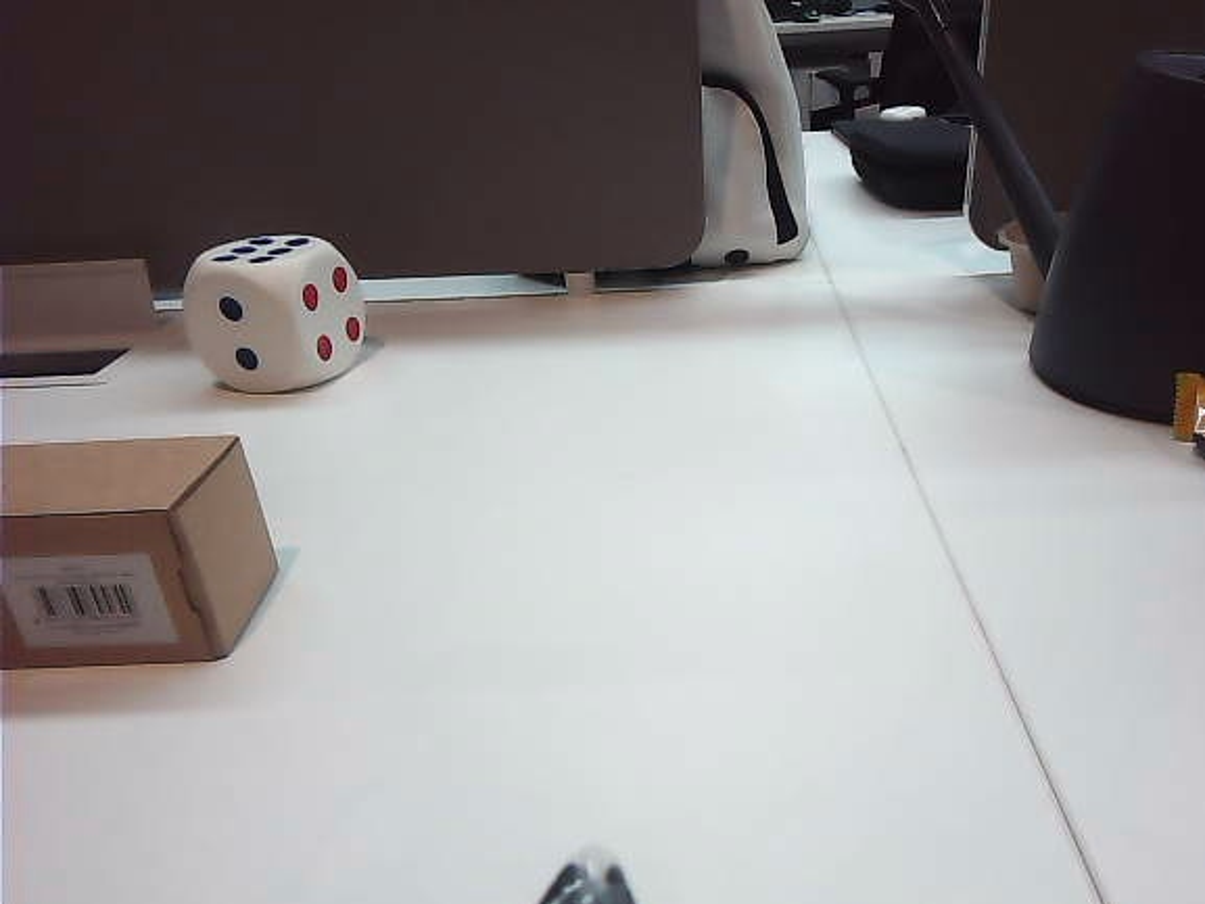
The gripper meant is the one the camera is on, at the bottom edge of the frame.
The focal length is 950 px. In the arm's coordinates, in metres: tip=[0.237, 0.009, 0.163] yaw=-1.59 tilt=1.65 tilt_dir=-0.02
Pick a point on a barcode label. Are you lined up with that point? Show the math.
Barcode label: pixel (90, 598)
Spot straight below the gripper: below the image
Gap right in the image ≈ -0.223 m
Gap up in the image ≈ 0.229 m
Image right, in the arm's axes = (cos(yaw), sin(yaw)) = (cos(-1.59), sin(-1.59)) = (-0.019, -1.000)
Image up, in the arm's axes = (-sin(yaw), cos(yaw)) = (1.000, -0.019)
Move = gap right × image right + gap up × image up = -0.223 × (-0.019, -1.000) + 0.229 × (1.000, -0.019) = (0.233, 0.219) m
Target = tip + move = (0.237, 0.009) + (0.233, 0.219) = (0.470, 0.228) m
Length of the move = √(0.233² + 0.219²) = 0.320 m
Lined up (within 0.02 m)? 0.320 ≥ 0.02, so no
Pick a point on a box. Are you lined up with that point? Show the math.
Box: pixel (126, 548)
Spot straight below the gripper: below the image
Gap right in the image ≈ -0.203 m
Gap up in the image ≈ 0.229 m
Image right, in the arm's axes = (cos(yaw), sin(yaw)) = (cos(-1.59), sin(-1.59)) = (-0.019, -1.000)
Image up, in the arm's axes = (-sin(yaw), cos(yaw)) = (1.000, -0.019)
Move = gap right × image right + gap up × image up = -0.203 × (-0.019, -1.000) + 0.229 × (1.000, -0.019) = (0.233, 0.199) m
Target = tip + move = (0.237, 0.009) + (0.233, 0.199) = (0.470, 0.208) m
Length of the move = √(0.233² + 0.199²) = 0.306 m
Lined up (within 0.02 m)? 0.306 ≥ 0.02, so no
